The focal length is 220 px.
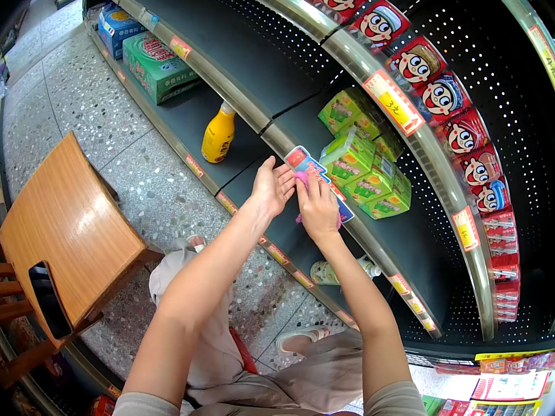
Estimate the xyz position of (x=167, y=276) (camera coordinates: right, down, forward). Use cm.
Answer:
(-18.1, 11.0, 30.8)

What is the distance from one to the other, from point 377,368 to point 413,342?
2.192 ft

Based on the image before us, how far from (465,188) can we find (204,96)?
910 millimetres

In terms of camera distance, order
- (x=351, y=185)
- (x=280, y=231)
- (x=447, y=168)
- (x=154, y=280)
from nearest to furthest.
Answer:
(x=447, y=168) → (x=154, y=280) → (x=351, y=185) → (x=280, y=231)

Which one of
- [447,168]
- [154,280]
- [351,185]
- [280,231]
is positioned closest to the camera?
[447,168]

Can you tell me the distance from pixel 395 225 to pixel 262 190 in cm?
37.5

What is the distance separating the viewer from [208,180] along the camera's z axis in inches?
28.90

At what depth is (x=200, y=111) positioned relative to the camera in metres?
0.768

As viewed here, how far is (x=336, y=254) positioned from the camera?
1.358 ft

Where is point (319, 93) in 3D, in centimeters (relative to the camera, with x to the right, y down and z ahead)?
(11.8, -32.7, 55.0)

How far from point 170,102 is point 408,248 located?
0.995 meters

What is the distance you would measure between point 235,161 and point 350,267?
1.774ft

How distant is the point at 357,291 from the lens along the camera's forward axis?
0.370 meters

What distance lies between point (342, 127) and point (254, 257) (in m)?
0.608

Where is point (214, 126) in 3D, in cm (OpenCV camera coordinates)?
(-18.1, -23.6, 57.7)

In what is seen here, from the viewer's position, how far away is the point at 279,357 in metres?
0.790

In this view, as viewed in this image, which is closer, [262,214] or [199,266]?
[199,266]

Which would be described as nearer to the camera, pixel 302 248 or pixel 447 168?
pixel 447 168

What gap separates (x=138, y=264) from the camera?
53.9cm

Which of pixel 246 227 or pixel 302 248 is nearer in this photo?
pixel 246 227

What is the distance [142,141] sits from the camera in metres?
0.790

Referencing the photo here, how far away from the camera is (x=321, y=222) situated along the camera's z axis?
16.38 inches

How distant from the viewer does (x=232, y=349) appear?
383 millimetres
